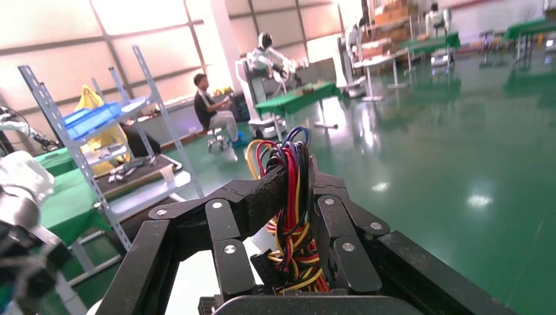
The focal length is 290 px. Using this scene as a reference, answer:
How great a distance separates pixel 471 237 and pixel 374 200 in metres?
0.748

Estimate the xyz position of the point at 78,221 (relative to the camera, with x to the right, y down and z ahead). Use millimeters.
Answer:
(-907, 274, 1274)

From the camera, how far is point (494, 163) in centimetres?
238.8

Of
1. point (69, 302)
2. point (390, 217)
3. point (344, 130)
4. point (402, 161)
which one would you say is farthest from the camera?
point (344, 130)

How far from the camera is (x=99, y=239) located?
277.4 centimetres

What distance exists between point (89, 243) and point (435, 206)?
10.180ft

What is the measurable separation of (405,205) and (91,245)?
2.851 m

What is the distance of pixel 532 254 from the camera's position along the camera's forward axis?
151.8 centimetres

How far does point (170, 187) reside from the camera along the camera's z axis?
161.5cm

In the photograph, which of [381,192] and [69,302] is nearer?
[69,302]

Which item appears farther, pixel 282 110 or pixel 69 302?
pixel 282 110

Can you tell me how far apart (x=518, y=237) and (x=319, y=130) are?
3.003 metres

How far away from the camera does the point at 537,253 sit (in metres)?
1.516

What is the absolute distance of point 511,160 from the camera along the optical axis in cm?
238.1

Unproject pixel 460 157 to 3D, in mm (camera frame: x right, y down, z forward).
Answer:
(1657, -25, 2611)

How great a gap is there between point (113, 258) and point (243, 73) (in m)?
3.017

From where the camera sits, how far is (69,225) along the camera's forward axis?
4.128ft

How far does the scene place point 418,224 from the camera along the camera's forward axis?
6.462 feet

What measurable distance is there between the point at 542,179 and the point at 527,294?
1150 millimetres

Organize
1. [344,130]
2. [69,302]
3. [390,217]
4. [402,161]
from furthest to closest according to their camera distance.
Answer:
1. [344,130]
2. [402,161]
3. [390,217]
4. [69,302]

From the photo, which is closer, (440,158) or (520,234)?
(520,234)

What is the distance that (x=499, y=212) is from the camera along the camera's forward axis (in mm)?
1859

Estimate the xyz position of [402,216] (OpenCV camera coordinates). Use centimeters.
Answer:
(89.0, 41.1, 208.1)
